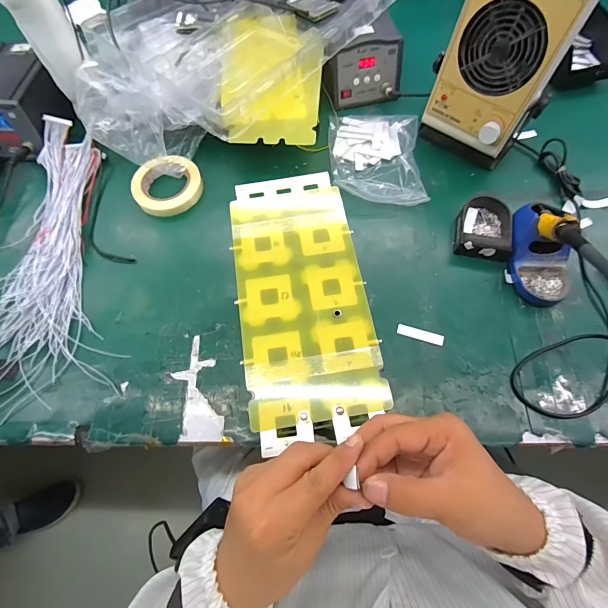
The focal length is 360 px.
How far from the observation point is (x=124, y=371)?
1.675 ft

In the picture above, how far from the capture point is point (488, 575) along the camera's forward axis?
0.31 m

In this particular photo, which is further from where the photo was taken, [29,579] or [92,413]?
[29,579]

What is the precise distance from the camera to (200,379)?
1.650ft

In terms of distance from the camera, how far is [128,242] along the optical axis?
603 mm

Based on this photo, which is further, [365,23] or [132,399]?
[365,23]

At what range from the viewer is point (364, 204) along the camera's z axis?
606 mm

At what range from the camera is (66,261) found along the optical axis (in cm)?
56.6

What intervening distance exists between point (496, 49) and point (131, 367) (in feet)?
2.19

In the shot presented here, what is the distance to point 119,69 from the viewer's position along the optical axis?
595 mm

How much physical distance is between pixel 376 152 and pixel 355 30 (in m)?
0.20

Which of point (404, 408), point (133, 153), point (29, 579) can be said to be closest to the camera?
point (404, 408)

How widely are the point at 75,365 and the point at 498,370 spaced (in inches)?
23.30

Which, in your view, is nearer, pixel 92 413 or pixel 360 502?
pixel 360 502

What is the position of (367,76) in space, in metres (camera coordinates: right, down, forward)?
(0.116, -0.414, 0.658)

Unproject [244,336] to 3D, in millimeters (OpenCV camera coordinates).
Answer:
(-62, 34, 377)

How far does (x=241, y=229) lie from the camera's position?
43.2cm

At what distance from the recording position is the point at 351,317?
1.257 ft

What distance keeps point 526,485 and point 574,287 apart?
1.228ft

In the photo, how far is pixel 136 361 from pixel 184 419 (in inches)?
4.45

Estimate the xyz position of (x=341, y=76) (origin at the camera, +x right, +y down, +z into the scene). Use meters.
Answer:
(0.068, -0.410, 0.653)

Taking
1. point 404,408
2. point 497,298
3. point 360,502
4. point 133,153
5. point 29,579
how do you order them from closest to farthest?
point 360,502 < point 404,408 < point 497,298 < point 133,153 < point 29,579

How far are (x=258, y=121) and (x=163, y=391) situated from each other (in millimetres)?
430
